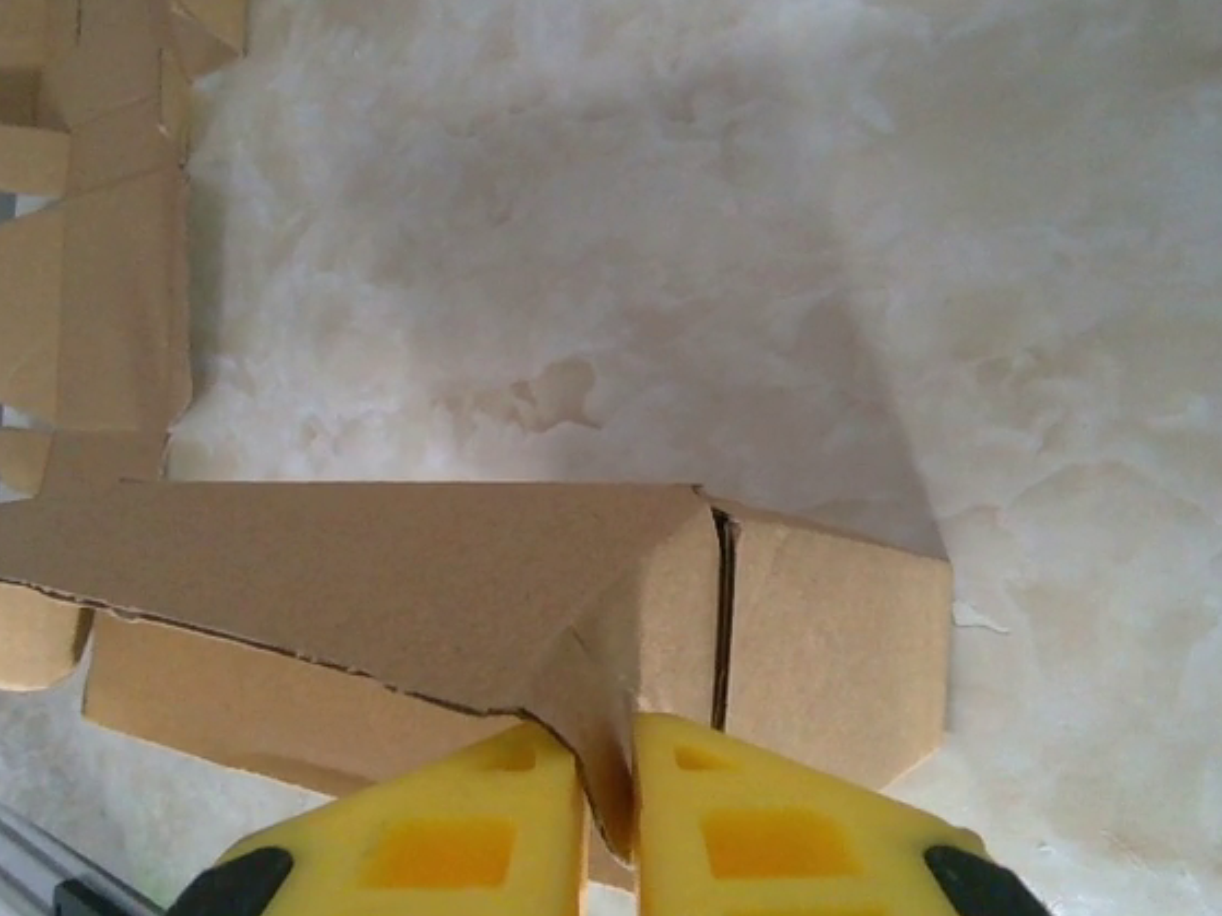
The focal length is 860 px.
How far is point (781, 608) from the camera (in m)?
0.138
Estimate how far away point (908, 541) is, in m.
0.246
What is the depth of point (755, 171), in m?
0.279
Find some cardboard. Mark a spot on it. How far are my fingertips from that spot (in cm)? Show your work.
Where the fingertips would meet: at (611, 758), depth ~ 9.3 cm
Cardboard: at (569, 608), depth ~ 9.3 cm
Ahead = object depth - fingertip depth = 9.3 - 9.3 = 0.0 cm
Right of the fingertips ~ -0.5 cm
Down from the fingertips ~ -1.6 cm
Distance = sqrt(ahead**2 + right**2 + down**2) = sqrt(0.0**2 + (-0.5)**2 + (-1.6)**2) = 1.7 cm
